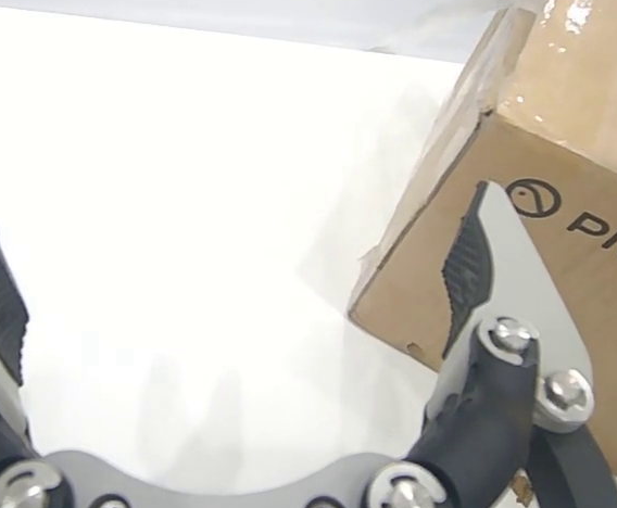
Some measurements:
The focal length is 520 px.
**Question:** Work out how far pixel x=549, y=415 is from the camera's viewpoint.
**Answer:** 3.6 inches

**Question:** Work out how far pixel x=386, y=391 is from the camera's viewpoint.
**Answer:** 11.9 inches

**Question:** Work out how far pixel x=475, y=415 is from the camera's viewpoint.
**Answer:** 3.4 inches

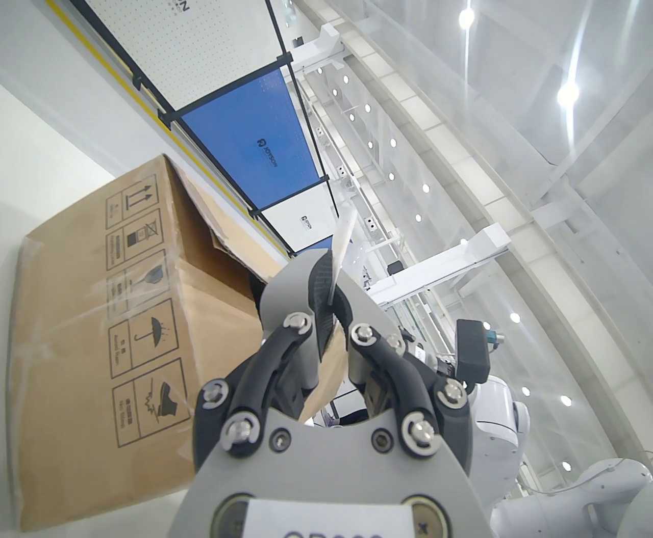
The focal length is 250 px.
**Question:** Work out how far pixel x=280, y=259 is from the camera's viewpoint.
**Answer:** 146.9 inches

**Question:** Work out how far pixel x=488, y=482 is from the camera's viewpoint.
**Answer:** 13.0 inches

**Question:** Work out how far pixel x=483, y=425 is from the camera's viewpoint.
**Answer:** 12.8 inches

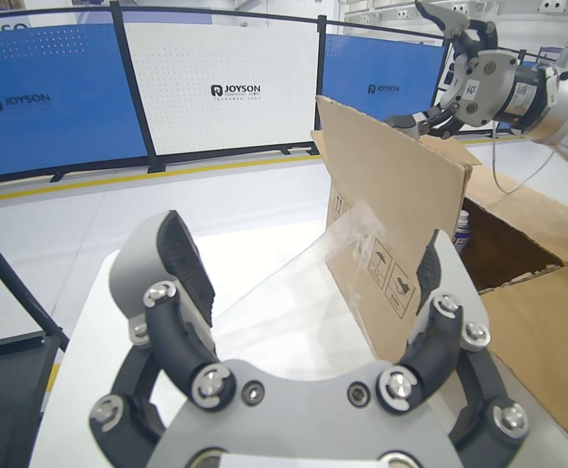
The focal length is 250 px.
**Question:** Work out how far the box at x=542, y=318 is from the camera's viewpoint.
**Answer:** 6.6 inches

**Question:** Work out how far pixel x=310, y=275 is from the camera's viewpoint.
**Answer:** 16.9 inches

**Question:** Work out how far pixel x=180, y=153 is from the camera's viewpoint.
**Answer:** 85.0 inches

